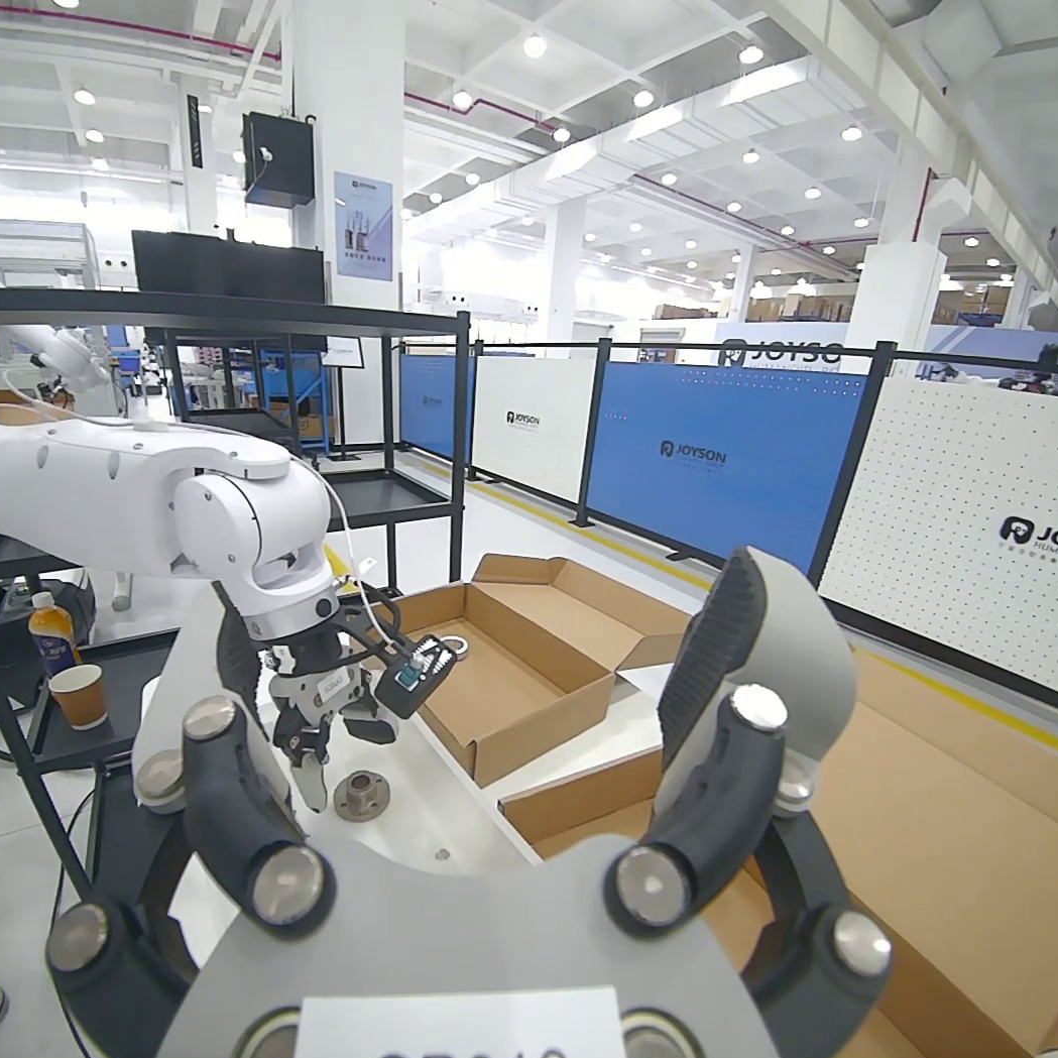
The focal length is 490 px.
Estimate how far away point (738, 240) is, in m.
5.555
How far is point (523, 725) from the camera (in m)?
0.496
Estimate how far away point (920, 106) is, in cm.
269.7
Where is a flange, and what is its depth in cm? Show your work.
Pixel: (364, 796)
Endpoints: (333, 796), (389, 796)
Size in the image = 389 − 333 = 56 px
Actual size ≈ 5.2 cm
Depth = focal length × actual size ÷ size in the image = 490 × 5.2 ÷ 56 = 45.5 cm
